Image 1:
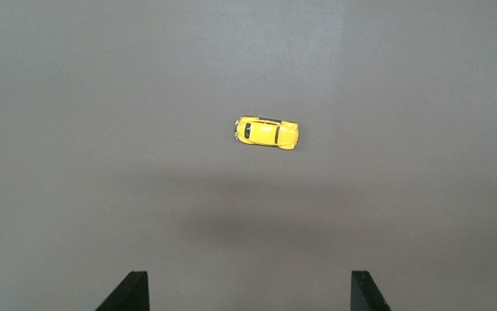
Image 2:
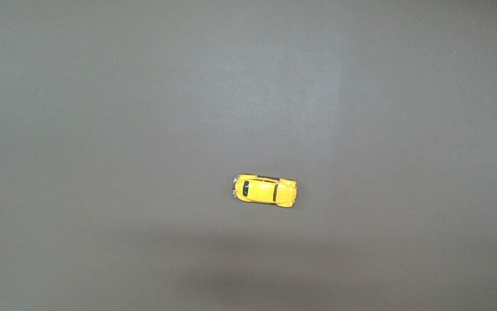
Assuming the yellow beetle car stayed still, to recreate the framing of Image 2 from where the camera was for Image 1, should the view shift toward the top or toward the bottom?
toward the top
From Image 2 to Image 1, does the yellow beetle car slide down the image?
no
